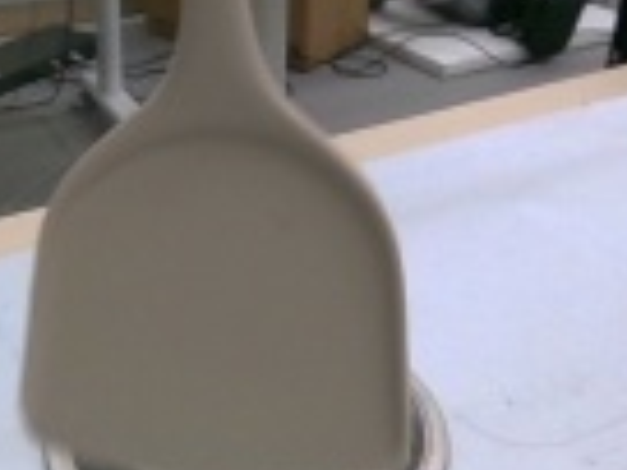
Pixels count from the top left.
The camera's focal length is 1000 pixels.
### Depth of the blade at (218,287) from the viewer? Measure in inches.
about 10.0 inches

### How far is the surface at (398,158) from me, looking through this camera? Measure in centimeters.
about 58.9 centimeters

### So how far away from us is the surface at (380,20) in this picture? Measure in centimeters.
about 280.0 centimeters

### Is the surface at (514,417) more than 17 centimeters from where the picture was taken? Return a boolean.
true

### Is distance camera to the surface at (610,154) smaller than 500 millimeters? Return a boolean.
false

